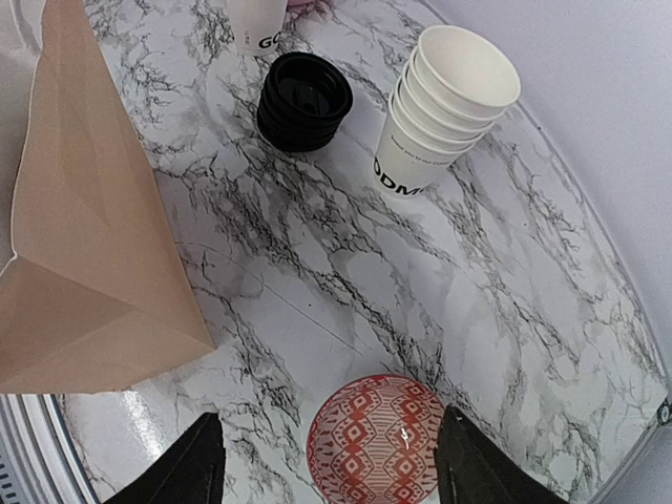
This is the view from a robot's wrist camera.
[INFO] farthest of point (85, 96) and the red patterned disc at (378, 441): The red patterned disc at (378, 441).
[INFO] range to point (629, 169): 37.6 cm.
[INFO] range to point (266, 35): 40.2 cm.
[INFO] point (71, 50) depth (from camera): 10.6 cm.
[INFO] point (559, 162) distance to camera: 45.9 cm.
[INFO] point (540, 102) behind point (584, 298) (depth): 9.0 cm.
